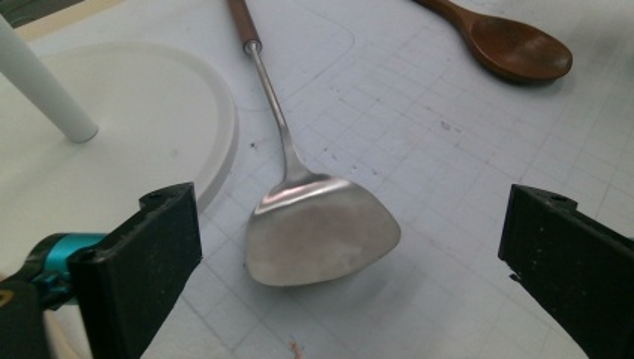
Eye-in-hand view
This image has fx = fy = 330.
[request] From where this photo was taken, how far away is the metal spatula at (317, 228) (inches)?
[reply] 6.9 in.
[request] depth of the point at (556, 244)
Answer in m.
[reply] 0.078 m.
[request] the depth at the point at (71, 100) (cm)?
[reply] 20.3 cm.
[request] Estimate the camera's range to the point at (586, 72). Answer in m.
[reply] 0.288 m.
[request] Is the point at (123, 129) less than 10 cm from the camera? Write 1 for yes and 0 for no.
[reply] 0
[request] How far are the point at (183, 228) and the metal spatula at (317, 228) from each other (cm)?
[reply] 9.8 cm.
